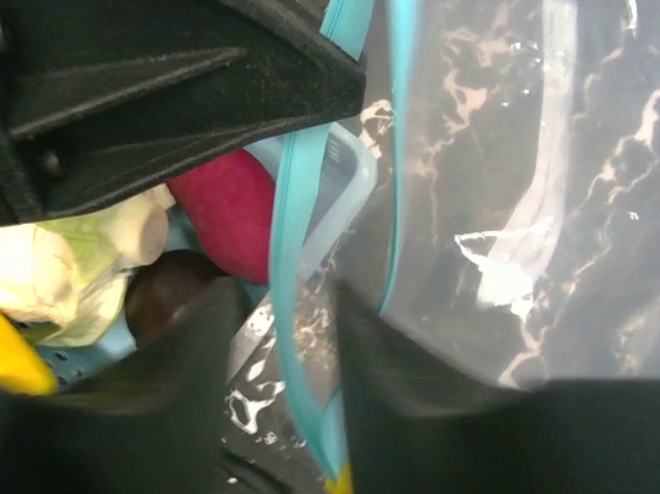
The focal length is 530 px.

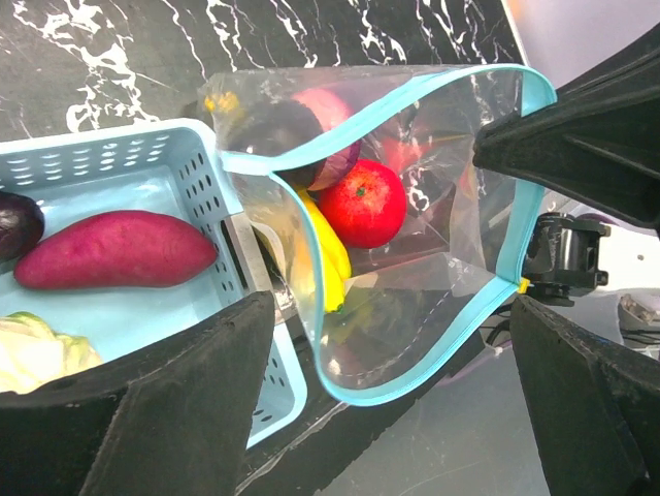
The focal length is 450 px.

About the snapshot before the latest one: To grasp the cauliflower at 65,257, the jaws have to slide left.
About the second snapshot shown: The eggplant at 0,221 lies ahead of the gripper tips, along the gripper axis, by 9 cm.
